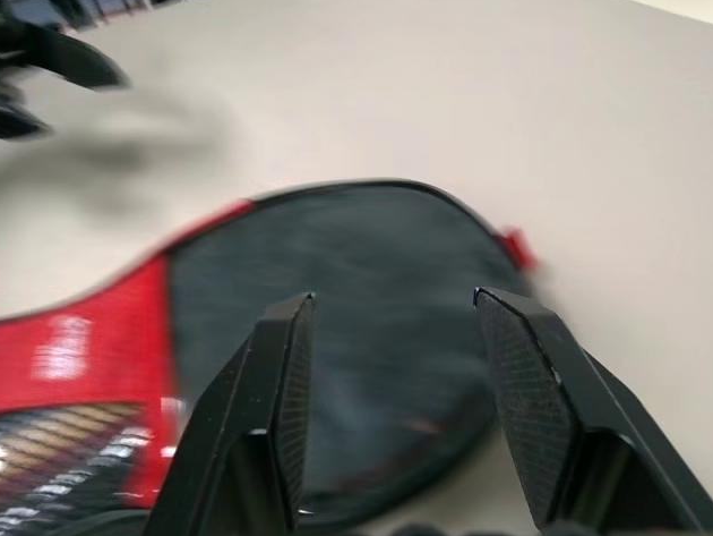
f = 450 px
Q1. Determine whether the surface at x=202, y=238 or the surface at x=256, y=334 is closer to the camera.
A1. The surface at x=256, y=334.

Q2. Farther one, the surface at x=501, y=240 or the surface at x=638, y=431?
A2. The surface at x=501, y=240.

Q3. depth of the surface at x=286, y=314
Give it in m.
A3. Approx. 0.083 meters.

